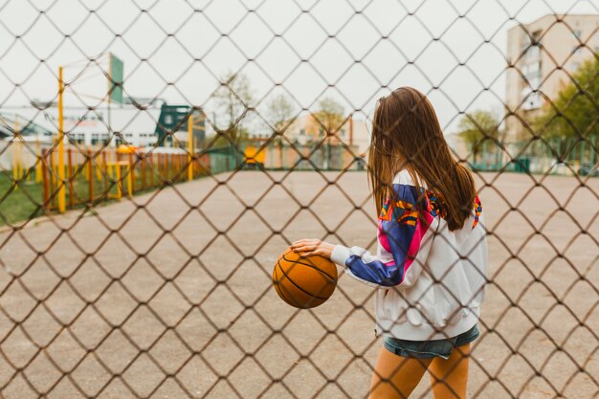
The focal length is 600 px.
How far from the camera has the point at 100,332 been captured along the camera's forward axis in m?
3.65

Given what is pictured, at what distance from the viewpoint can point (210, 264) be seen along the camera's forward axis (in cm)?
557

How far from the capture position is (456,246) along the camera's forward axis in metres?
1.96

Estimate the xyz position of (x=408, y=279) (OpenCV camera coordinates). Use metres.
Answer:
(0.33, 0.24, 1.80)

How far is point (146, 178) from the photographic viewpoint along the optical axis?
59.1 ft

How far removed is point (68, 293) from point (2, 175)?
69.2 ft

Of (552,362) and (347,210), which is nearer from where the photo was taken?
(552,362)

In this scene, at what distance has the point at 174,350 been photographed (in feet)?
11.0

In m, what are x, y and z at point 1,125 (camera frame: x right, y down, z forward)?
(-1.10, -0.27, 2.21)

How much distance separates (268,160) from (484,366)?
109 feet

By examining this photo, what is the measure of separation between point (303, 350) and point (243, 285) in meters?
1.50

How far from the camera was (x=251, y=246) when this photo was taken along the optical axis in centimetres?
679

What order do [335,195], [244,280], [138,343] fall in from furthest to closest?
[335,195]
[244,280]
[138,343]

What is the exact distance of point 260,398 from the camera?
8.86ft

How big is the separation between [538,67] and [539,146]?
21.7 m

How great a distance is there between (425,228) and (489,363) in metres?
1.72

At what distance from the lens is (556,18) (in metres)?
1.88

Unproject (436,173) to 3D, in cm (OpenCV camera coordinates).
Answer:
(43, -8, 188)

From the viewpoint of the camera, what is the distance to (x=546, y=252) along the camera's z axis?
6.43m

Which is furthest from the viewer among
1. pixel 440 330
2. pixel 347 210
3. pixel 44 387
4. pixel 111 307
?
pixel 347 210

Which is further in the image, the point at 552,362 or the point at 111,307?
the point at 111,307

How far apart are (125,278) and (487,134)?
3883 millimetres
